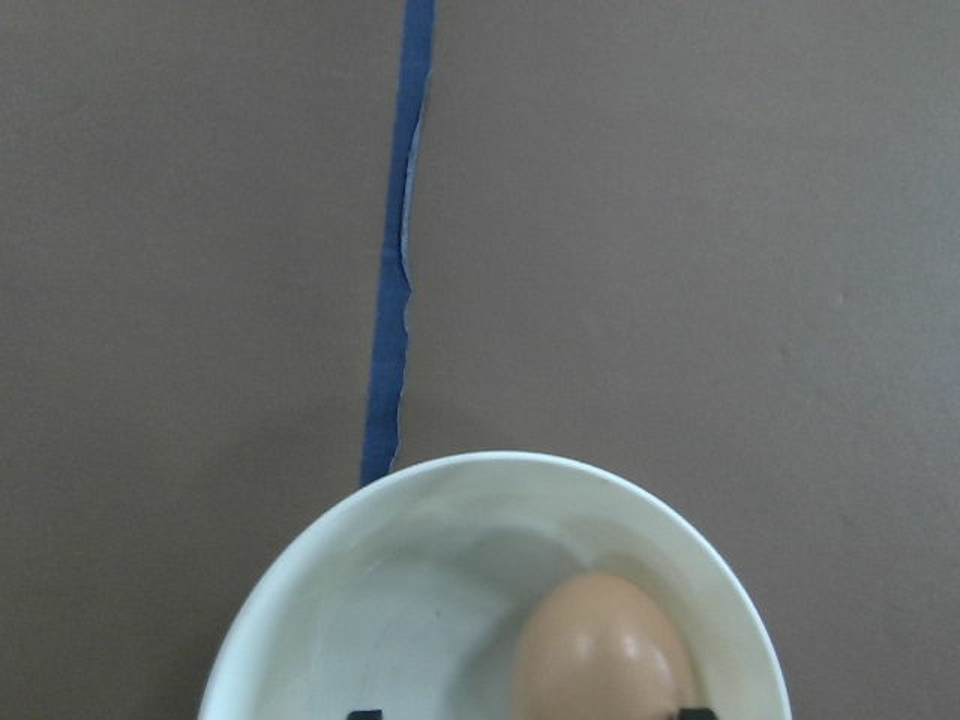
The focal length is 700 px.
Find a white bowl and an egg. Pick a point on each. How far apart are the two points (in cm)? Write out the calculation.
White bowl: at (395, 606), depth ≈ 18.4 cm
Egg: at (594, 618), depth ≈ 17.0 cm
Difference in the image plane ≈ 5.0 cm
Depth difference = 18.4 - 17.0 = 1.4 cm
Straight-line distance = sqrt(difference in the image plane^2 + depth difference^2) = sqrt(5.0^2 + 1.4^2) = 5.2 cm
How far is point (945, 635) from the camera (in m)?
0.20
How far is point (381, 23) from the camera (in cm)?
22.0
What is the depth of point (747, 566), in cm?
20.0
